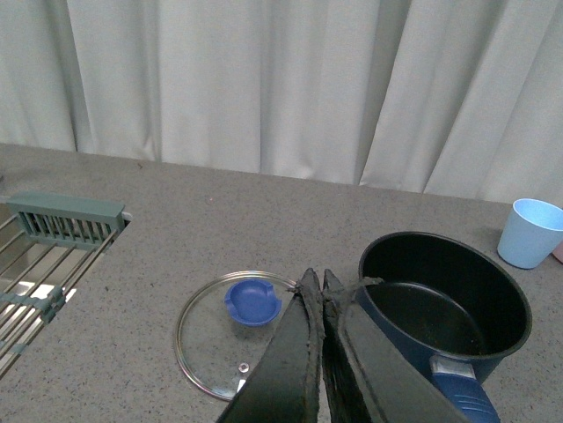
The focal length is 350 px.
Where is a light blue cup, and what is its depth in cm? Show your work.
Pixel: (532, 233)
Edge pixels: (521, 267), (545, 202)
Span in the image = √((545 - 521)² + (267 - 202)²) = 69 px
Physical span ≈ 10.3 cm
Distance = focal length · physical span / span in the image = 350 · 10.3 / 69 = 52.2 cm
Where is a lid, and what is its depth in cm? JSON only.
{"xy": [214, 344], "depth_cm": 38.0}
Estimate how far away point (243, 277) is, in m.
0.459
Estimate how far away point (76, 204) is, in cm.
57.9
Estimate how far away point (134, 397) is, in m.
0.329
